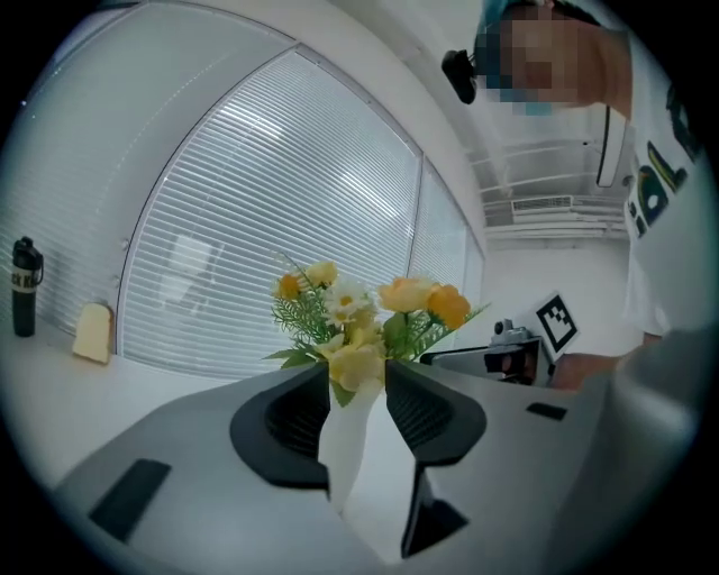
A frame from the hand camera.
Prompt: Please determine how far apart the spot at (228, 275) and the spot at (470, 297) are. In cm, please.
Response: Roughly 237.0 centimetres

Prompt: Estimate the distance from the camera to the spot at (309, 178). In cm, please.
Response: Roughly 54.8 centimetres

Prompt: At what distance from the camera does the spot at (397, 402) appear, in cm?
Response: Roughly 8.0 centimetres

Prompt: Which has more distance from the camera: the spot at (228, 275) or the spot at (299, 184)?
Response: The spot at (299, 184)

